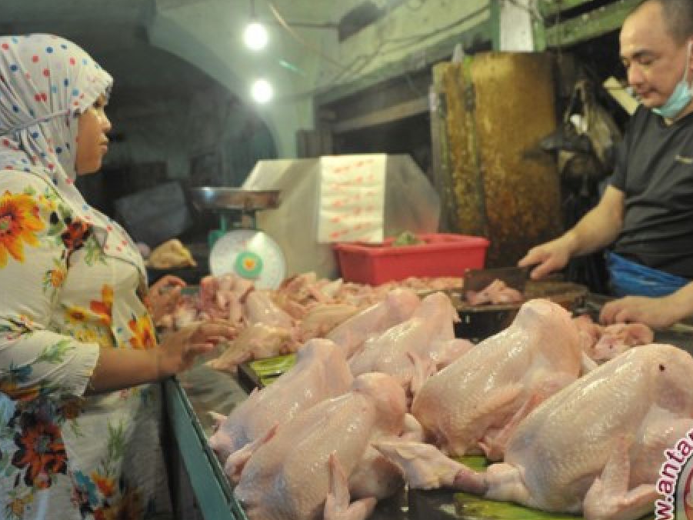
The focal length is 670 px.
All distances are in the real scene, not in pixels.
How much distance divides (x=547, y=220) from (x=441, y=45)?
2440 millimetres

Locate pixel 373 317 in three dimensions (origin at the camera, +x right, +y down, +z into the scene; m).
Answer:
(0.10, 0.21, 2.50)

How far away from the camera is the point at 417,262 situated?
4276mm

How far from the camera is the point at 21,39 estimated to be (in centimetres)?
231

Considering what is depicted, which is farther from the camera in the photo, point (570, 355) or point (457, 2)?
point (457, 2)

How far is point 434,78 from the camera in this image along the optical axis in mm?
4934

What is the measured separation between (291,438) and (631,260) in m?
2.83

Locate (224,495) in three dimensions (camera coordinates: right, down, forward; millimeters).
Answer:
(-294, 567, 1620)

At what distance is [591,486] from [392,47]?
24.2 ft

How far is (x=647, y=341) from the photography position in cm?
273

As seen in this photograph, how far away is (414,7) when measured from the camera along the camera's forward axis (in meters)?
7.44

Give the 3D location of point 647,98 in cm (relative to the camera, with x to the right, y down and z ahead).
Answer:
(154, -83, 342)

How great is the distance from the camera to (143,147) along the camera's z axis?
17.9 m

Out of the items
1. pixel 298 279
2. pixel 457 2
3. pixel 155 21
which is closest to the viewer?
pixel 298 279

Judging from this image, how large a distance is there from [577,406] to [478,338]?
64.2 inches

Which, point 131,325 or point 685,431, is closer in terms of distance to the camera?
point 685,431

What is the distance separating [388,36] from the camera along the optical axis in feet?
26.6

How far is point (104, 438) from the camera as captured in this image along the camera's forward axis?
2385 millimetres

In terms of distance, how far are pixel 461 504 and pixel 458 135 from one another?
12.7 feet

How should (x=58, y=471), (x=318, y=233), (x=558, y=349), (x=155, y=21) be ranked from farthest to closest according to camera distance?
(x=155, y=21) → (x=318, y=233) → (x=58, y=471) → (x=558, y=349)

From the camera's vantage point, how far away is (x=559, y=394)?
4.70ft

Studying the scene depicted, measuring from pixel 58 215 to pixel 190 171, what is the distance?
15.6 metres

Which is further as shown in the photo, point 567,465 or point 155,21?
point 155,21
